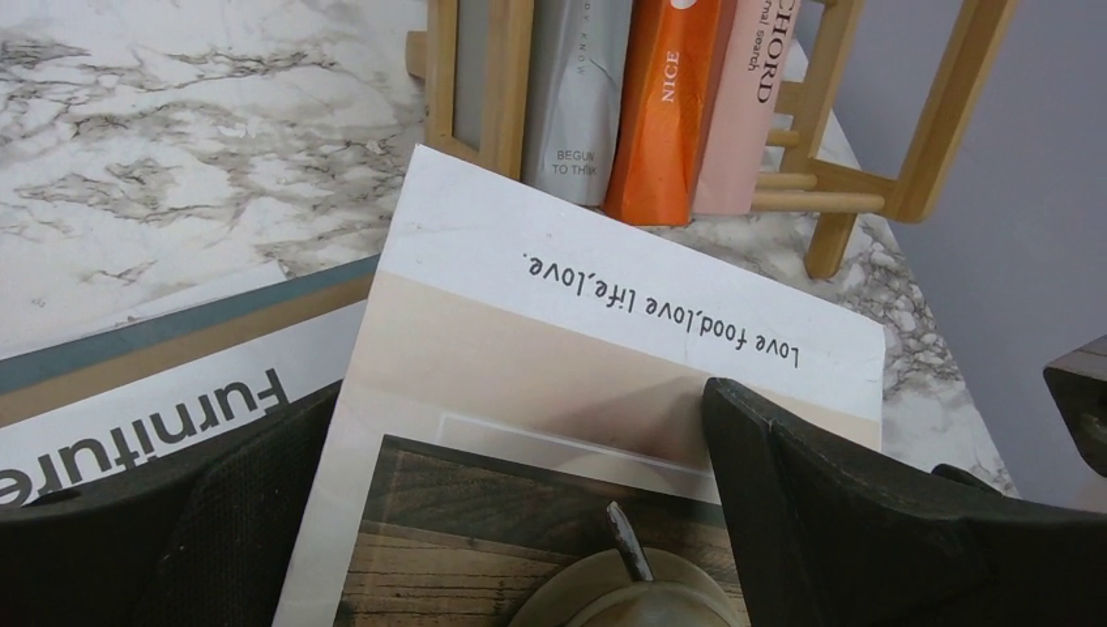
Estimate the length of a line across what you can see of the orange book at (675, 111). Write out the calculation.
True span ≈ 3.8 cm
Endpoints: (623, 103), (707, 116)
Span in the image = √((707 − 623)² + (116 − 103)²) = 85 px
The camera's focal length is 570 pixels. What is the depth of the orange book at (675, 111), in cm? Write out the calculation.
Depth = focal length × true span ÷ span in the image = 570 × 3.8 ÷ 85 = 25.5 cm
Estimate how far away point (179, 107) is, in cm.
35.0
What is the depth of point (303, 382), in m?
0.178
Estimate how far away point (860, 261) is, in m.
0.561
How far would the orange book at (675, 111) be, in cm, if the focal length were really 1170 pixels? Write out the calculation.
Depth = focal length × true span ÷ span in the image = 1170 × 3.8 ÷ 85 = 52.3 cm
